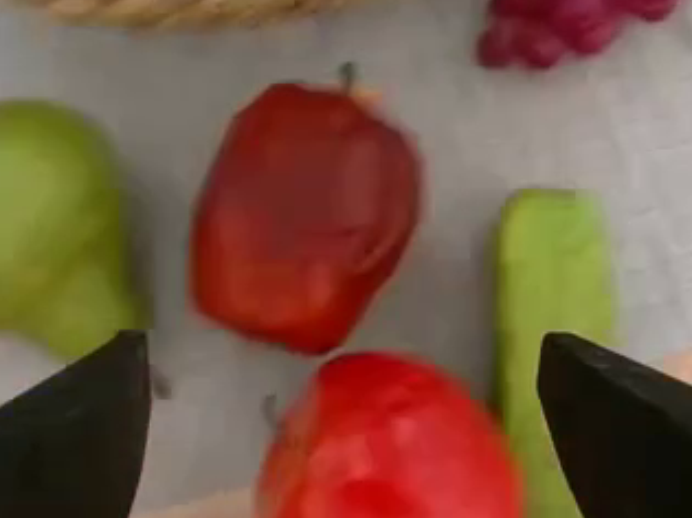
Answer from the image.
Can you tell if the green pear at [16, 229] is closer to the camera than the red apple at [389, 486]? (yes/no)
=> No.
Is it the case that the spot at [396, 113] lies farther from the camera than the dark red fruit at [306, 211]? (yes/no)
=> Yes.
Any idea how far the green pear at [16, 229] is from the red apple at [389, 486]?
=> 12.6 centimeters.
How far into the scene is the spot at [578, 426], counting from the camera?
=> 9.8 centimeters.
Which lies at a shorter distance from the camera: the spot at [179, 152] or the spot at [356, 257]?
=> The spot at [356, 257].
